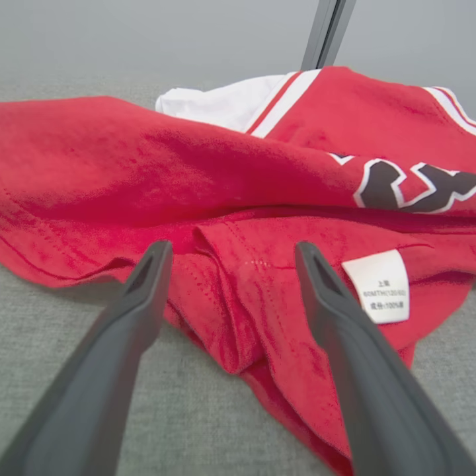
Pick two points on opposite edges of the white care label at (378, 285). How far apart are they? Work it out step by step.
True size ≈ 2.9 cm
Edge pixels: (370, 255), (388, 322)
Apparent size = √((388 - 370)² + (322 - 255)²) = 69 px
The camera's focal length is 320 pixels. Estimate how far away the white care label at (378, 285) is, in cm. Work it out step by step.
Distance from the camera = focal length · true size / apparent size = 320 · 2.9 / 69 = 13.4 cm
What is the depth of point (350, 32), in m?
0.593
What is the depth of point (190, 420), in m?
0.111
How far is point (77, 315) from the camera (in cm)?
12.7
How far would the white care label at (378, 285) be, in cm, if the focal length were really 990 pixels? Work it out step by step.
Distance from the camera = focal length · true size / apparent size = 990 · 2.9 / 69 = 41.6 cm
